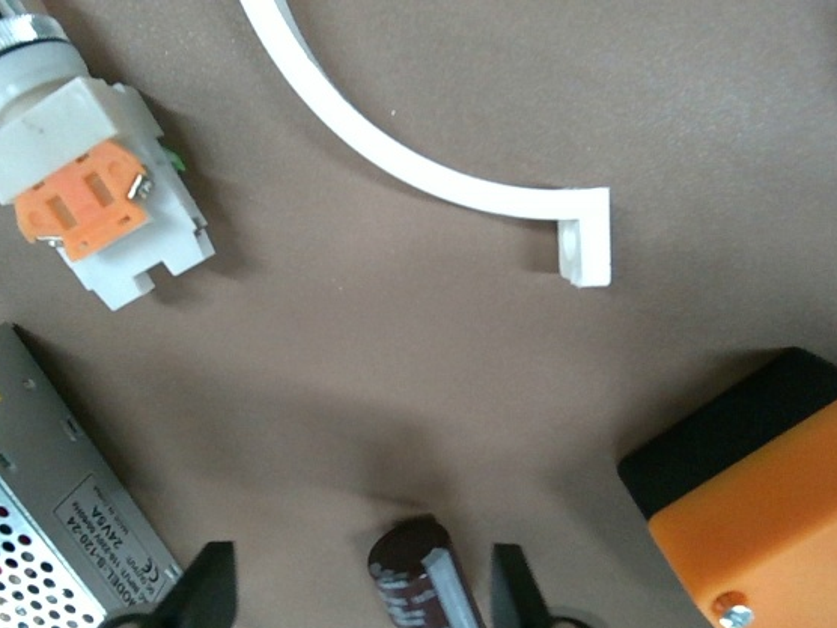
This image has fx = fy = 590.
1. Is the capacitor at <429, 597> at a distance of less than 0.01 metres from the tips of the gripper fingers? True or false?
False
